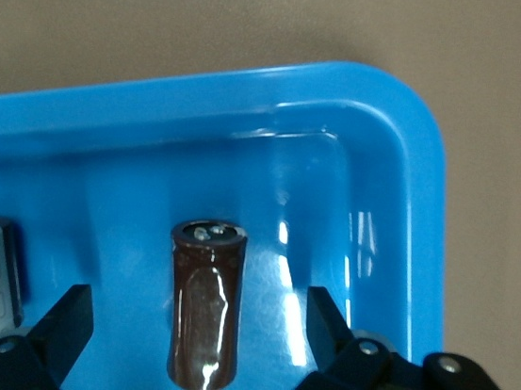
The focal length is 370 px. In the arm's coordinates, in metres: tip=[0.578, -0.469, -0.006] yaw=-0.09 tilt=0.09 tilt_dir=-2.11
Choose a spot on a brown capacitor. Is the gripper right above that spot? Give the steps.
Brown capacitor: pixel (205, 310)
Going straight down, the gripper lands at: (199, 306)
Gap right in the image ≈ 0.006 m
Gap up in the image ≈ 0.016 m
Image right, in the arm's axes = (cos(yaw), sin(yaw)) = (cos(-0.09), sin(-0.09)) = (0.996, -0.090)
Image up, in the arm's axes = (-sin(yaw), cos(yaw)) = (0.090, 0.996)
Move = gap right · image right + gap up · image up = 0.006 · (0.996, -0.090) + 0.016 · (0.090, 0.996) = (0.007, 0.015) m
Target = tip + move = (0.578, -0.469) + (0.007, 0.015) = (0.585, -0.454) m
Length of the move = √(0.007² + 0.015²) = 0.017 m
Lined up (within 0.02 m)? 0.017 < 0.02, so yes
